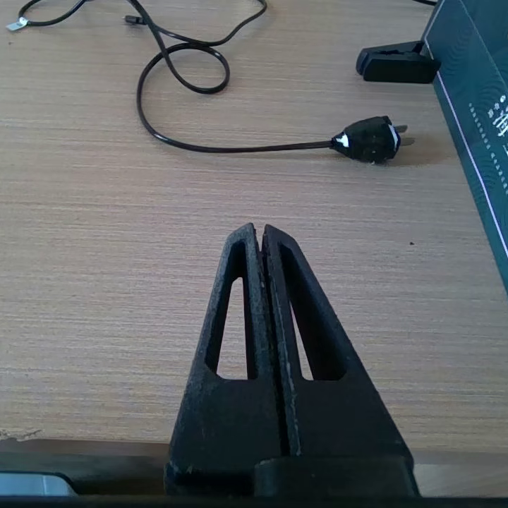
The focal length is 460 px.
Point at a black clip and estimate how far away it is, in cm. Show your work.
Location: (396, 62)
Endpoints: (357, 62), (440, 62)
Span in the image = 440 − 357 = 83 px
Real span ≈ 6.4 cm
Distance = focal length × real span ÷ span in the image = 460 × 6.4 ÷ 83 = 35.5 cm
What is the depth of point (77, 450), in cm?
22.5
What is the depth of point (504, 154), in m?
0.279
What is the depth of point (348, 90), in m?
0.363
